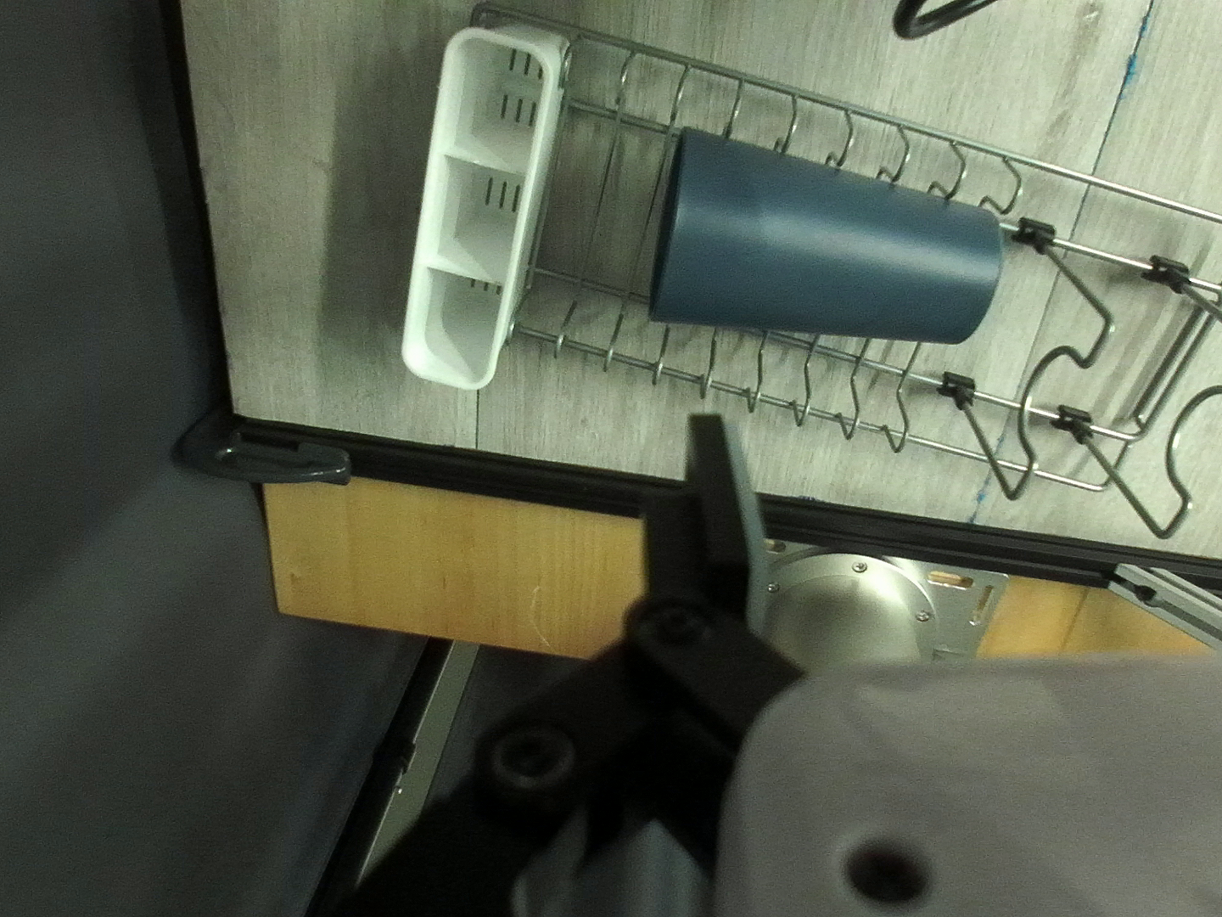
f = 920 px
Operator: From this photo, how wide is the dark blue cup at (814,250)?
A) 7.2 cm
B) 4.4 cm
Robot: A) 7.2 cm
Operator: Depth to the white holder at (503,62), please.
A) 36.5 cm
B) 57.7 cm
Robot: A) 36.5 cm
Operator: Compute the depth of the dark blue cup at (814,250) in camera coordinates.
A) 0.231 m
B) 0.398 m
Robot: B) 0.398 m
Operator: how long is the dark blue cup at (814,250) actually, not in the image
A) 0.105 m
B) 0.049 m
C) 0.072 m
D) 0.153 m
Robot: D) 0.153 m
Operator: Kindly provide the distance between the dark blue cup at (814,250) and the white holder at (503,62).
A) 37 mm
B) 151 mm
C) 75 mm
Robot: B) 151 mm
